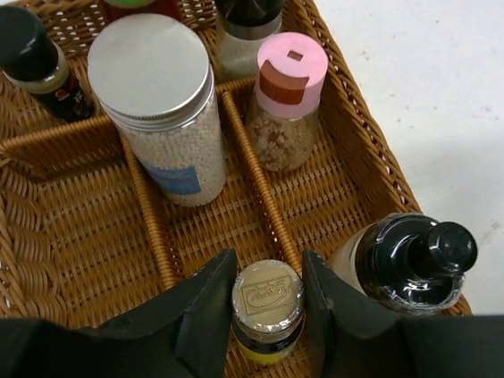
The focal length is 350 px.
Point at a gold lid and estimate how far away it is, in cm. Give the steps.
Position in the image: (269, 288)
Opposite edges: (268, 260), (268, 333)
Apparent span = 333 - 260 = 73 px
Actual span ≈ 2.6 cm
Depth = focal length * actual span / apparent span = 350 * 2.6 / 73 = 12.5 cm
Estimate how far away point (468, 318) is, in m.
0.033
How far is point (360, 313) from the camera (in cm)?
7.9
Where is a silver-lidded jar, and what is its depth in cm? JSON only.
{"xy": [152, 82], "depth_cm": 16.4}
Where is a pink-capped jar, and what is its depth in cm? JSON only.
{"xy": [292, 60], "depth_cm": 22.5}
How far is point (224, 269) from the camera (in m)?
0.120
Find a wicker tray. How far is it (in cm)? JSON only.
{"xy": [94, 241], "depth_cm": 28.6}
